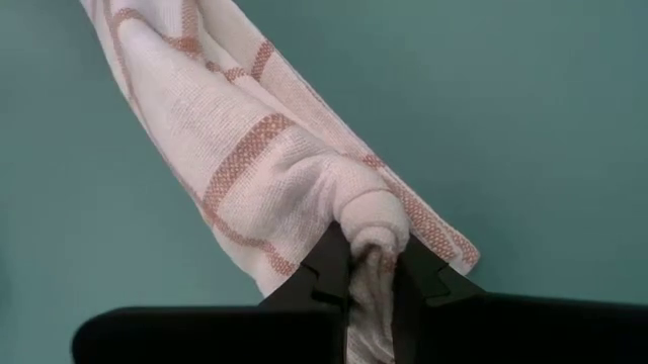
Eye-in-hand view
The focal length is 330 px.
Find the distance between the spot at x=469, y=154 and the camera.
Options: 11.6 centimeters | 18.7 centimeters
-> 11.6 centimeters
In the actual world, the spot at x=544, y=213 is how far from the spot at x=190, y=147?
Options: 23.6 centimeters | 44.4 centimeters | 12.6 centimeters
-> 12.6 centimeters
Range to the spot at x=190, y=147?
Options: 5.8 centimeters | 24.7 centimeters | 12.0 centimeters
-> 12.0 centimeters
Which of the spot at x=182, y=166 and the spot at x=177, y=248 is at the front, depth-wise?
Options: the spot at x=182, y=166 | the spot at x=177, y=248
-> the spot at x=182, y=166
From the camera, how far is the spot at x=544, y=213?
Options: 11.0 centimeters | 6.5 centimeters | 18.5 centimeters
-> 11.0 centimeters
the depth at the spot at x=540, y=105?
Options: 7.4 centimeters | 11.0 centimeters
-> 11.0 centimeters
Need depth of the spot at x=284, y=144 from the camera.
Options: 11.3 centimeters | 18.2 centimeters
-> 11.3 centimeters
